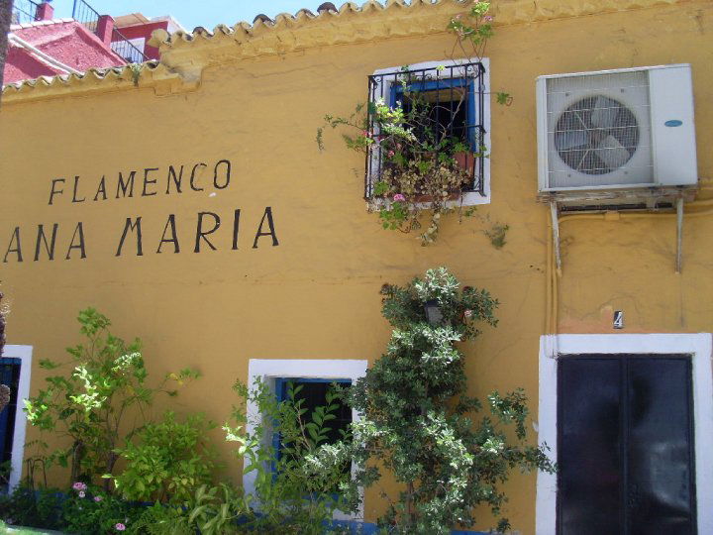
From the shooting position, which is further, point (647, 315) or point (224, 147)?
point (224, 147)

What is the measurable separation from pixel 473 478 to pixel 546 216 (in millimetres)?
2200

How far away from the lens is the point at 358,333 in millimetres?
6688

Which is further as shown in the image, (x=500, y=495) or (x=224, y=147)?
(x=224, y=147)

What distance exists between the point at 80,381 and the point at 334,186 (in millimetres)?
3053

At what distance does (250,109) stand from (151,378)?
9.03ft

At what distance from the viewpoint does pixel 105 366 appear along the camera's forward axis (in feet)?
23.2

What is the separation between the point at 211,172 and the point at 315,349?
6.90 feet

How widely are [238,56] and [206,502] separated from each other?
424 cm

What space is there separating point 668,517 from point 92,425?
4.91 m

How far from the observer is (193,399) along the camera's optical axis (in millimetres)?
7148

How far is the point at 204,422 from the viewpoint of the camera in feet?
23.1

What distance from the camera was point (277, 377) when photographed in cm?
697

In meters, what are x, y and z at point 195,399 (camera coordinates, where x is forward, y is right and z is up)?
(7.14, -1.47, -1.21)

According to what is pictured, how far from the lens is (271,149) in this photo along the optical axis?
7.43m

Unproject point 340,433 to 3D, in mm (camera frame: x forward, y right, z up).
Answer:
(6887, -144, -1464)

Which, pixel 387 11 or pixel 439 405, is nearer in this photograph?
pixel 439 405

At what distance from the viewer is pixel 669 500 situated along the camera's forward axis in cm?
566

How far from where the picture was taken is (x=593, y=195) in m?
5.79

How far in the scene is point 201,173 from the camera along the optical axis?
25.1ft

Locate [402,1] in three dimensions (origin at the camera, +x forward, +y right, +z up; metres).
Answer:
(7.02, 0.41, 2.39)
